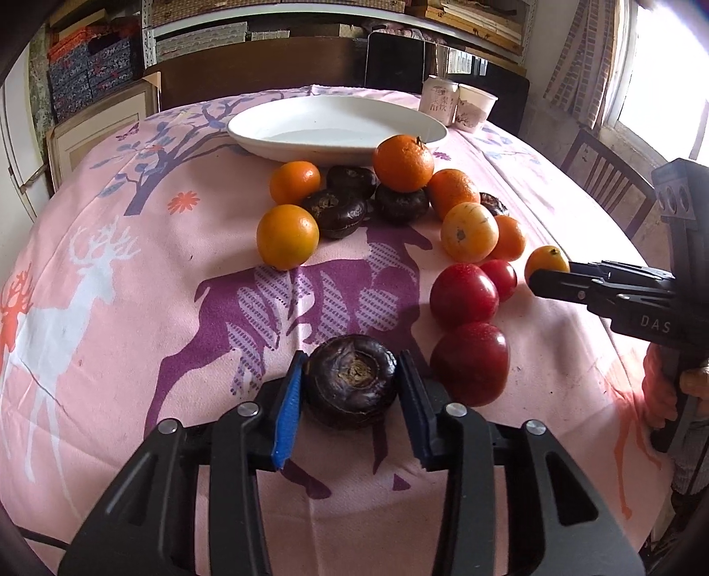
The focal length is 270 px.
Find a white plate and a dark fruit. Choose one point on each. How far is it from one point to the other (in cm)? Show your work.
White plate: pixel (326, 130), depth: about 30.2 cm
Dark fruit: pixel (348, 384), depth: about 10.3 cm
Offset in the image plane: about 24.2 cm
Depth offset = 30.2 - 10.3 = 19.9 cm
Straight-line distance = sqrt(offset in the image plane^2 + depth offset^2) = sqrt(24.2^2 + 19.9^2) = 31.3 cm
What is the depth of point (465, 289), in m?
0.13
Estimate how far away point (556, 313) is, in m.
0.17
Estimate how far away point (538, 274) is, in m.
0.15
